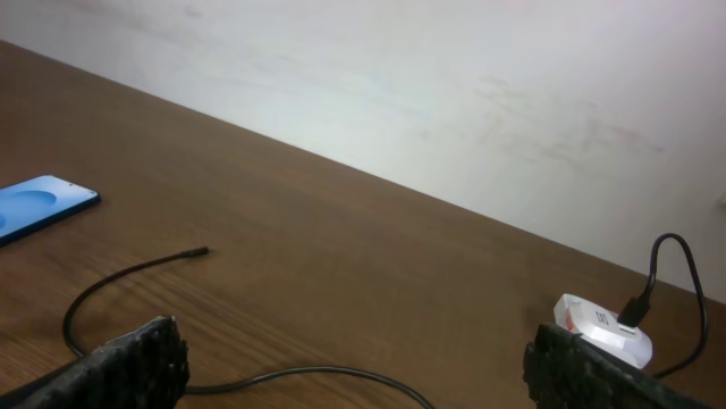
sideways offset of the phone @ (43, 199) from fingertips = Left by 32.3 cm
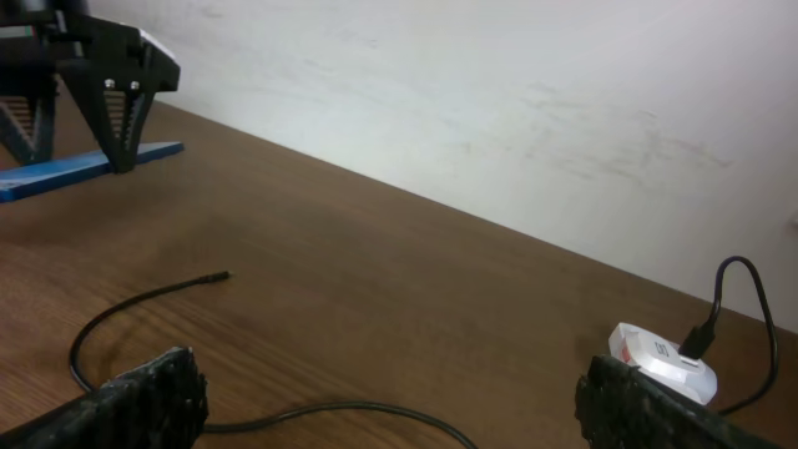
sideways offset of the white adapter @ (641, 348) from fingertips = Right by 20.3 cm
